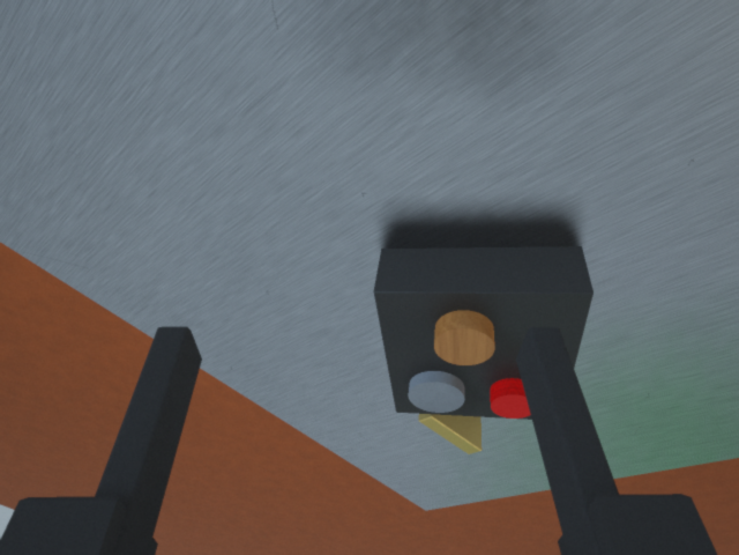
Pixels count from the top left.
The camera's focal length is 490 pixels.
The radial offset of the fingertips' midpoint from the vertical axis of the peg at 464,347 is 9.7cm.
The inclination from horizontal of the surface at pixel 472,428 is 90 deg.
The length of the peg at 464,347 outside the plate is 1.2cm.
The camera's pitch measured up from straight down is 45 deg.
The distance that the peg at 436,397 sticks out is 0.8cm.
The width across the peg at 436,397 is 3.4cm.
